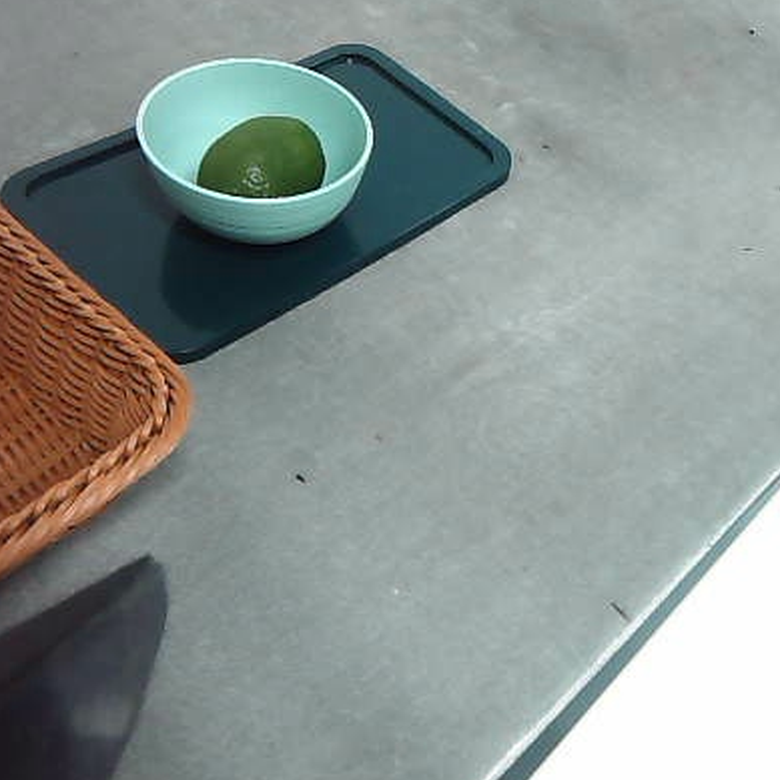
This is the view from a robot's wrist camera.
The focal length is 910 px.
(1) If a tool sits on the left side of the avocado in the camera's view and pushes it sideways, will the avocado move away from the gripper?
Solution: No
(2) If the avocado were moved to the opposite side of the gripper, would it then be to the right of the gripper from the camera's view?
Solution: Yes
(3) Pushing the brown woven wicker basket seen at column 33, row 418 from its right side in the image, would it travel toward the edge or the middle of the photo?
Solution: The edge
